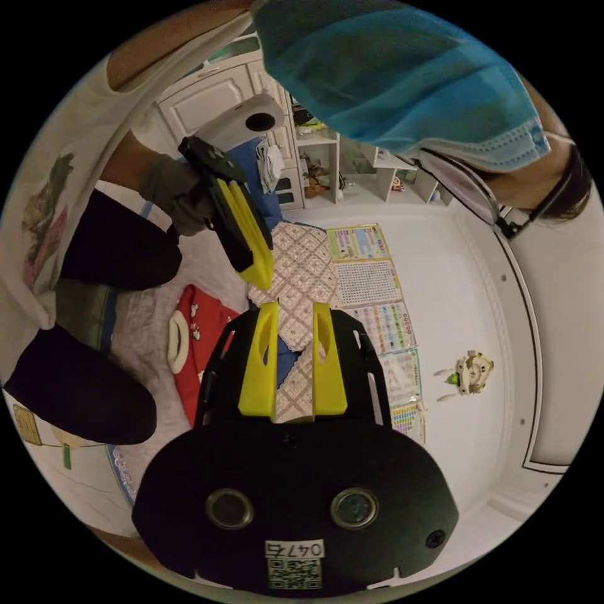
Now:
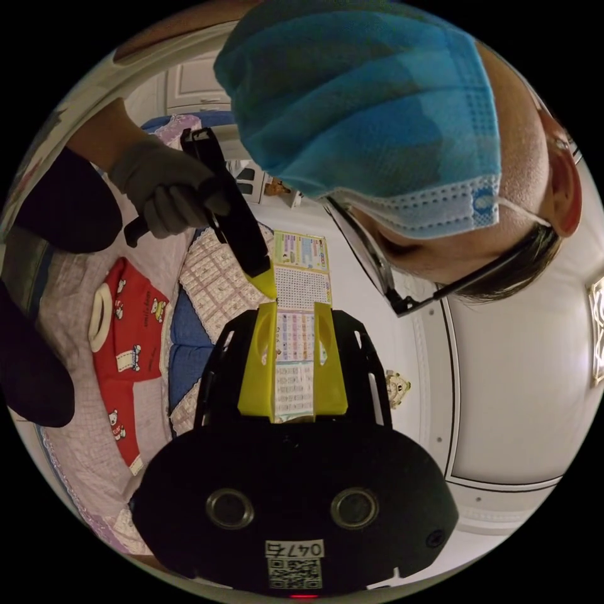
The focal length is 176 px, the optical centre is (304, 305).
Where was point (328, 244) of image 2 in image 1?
[382, 229]
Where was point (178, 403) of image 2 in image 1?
hidden
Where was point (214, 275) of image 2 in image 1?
[280, 284]
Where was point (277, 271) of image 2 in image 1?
[339, 268]
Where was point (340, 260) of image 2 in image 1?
[399, 243]
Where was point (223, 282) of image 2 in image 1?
[290, 289]
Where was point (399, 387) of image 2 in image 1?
[483, 368]
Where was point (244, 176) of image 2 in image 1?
[281, 186]
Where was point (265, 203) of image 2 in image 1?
[309, 206]
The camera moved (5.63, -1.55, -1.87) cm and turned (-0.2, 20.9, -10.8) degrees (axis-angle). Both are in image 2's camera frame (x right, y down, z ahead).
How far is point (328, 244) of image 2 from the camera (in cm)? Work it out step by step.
Match in image 1: (382, 229)
Lens distortion: too large to triangulate
Depth by eye ~ 228.5 cm
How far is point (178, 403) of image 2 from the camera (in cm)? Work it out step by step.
Match in image 1: hidden, so can't triangulate
Depth by eye ~ 76.5 cm
